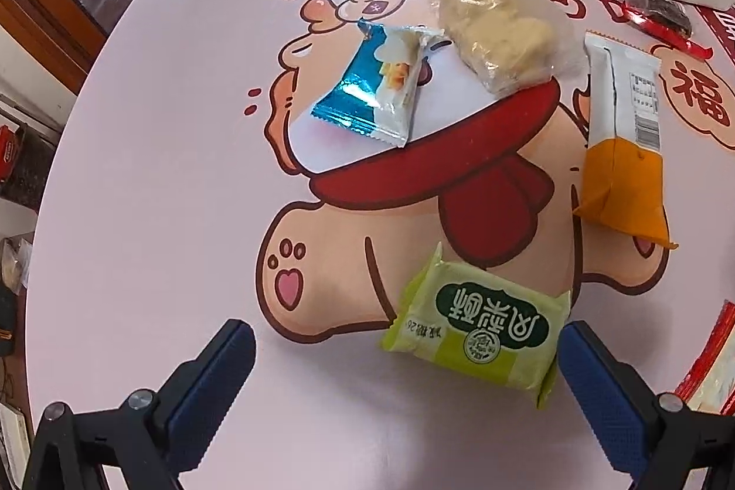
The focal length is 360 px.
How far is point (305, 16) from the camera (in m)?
0.230
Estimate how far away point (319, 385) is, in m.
0.146
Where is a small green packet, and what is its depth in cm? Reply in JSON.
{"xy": [468, 320], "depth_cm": 13.1}
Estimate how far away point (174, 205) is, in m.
0.188
